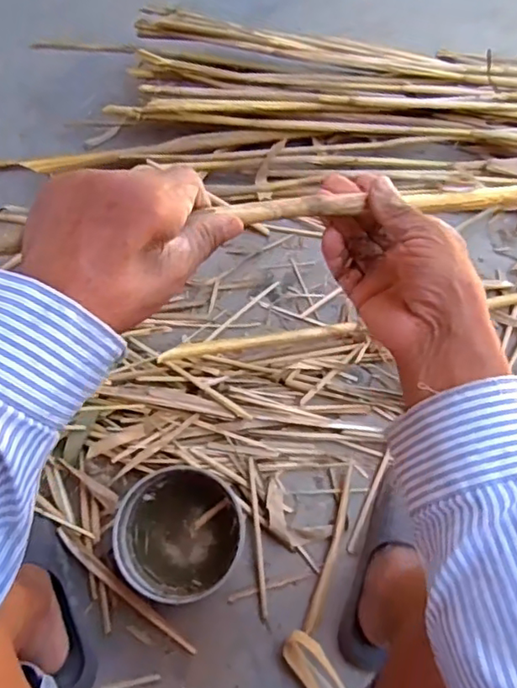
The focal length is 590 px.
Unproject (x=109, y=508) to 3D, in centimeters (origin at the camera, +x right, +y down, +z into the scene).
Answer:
(-20.4, 22.6, 81.6)

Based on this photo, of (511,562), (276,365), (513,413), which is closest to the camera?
(511,562)

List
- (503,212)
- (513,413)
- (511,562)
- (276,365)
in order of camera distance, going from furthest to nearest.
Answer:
(503,212), (276,365), (513,413), (511,562)

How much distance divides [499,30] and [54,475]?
1.057 meters

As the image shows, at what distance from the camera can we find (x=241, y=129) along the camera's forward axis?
0.926 m

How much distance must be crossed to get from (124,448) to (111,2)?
796 millimetres

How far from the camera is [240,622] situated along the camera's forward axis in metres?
0.782

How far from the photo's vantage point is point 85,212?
1.003 feet

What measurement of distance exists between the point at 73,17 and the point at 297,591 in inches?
39.98

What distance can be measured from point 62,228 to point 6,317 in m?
0.056

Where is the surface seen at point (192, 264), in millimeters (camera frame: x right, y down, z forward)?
(-37, -46, 339)

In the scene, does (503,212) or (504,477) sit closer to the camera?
(504,477)

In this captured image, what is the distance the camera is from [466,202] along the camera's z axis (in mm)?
422

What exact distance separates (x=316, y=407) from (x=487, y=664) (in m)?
0.556

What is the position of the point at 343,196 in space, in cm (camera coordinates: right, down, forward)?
(5.6, -9.8, 39.0)

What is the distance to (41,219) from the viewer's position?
0.316 m

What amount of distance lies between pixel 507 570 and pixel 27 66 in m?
1.052

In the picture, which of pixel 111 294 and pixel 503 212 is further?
pixel 503 212

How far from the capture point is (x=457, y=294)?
0.339 meters

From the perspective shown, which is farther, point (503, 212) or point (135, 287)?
point (503, 212)

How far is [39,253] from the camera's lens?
0.311 m

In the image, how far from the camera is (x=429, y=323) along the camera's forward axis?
0.347m

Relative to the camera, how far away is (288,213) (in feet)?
1.246
